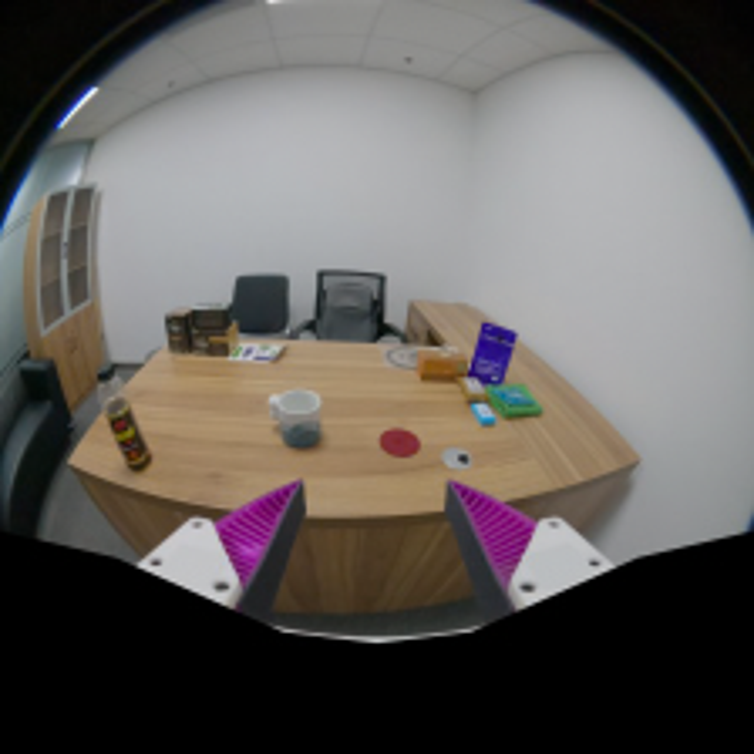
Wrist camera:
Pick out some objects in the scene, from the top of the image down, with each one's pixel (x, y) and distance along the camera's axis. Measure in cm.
1. black mesh office chair: [348, 304], 164.6 cm
2. black mesh office chair: [260, 304], 176.7 cm
3. black box: [203, 318], 83.6 cm
4. black box: [180, 321], 82.6 cm
5. black box: [203, 341], 87.1 cm
6. purple box: [493, 348], 89.4 cm
7. orange box: [432, 365], 89.0 cm
8. green packet: [509, 398], 80.5 cm
9. white mug: [297, 412], 63.4 cm
10. small blue box: [483, 415], 73.4 cm
11. red round coaster: [398, 442], 64.4 cm

